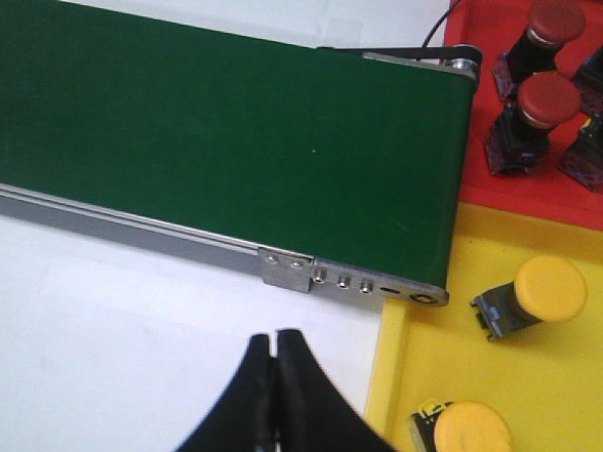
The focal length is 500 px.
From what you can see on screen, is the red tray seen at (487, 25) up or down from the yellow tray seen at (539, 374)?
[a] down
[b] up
b
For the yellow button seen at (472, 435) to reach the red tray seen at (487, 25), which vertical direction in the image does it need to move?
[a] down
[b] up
b
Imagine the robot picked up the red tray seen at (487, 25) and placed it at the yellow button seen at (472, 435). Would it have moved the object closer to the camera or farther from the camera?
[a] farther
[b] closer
b
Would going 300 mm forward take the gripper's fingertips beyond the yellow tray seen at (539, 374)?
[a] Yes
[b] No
a
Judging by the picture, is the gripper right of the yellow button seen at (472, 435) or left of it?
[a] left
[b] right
a
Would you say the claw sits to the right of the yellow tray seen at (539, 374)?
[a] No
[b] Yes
a
